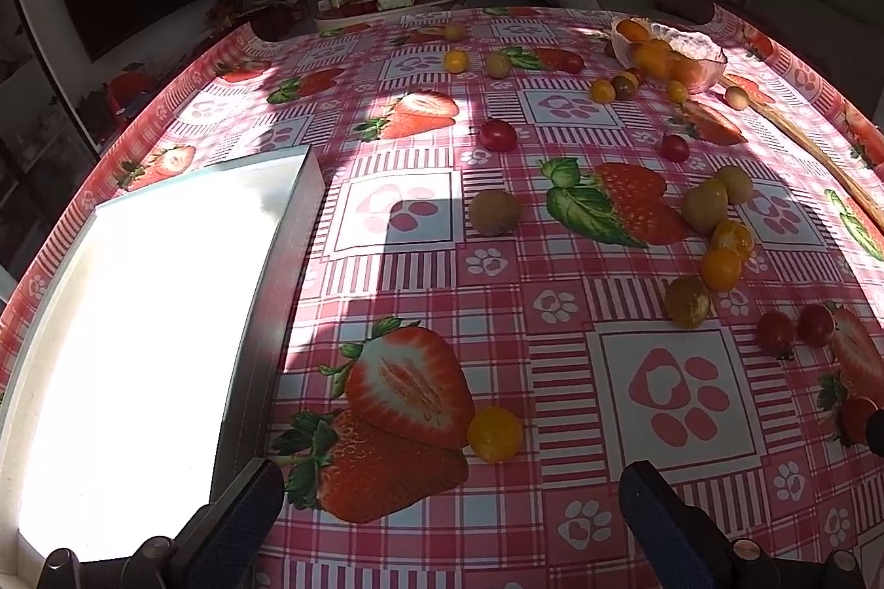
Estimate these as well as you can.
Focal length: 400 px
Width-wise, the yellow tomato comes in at 2.0 centimeters.
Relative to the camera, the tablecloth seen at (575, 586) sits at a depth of 11.6 centimeters.
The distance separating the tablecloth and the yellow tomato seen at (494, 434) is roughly 6.2 centimeters.
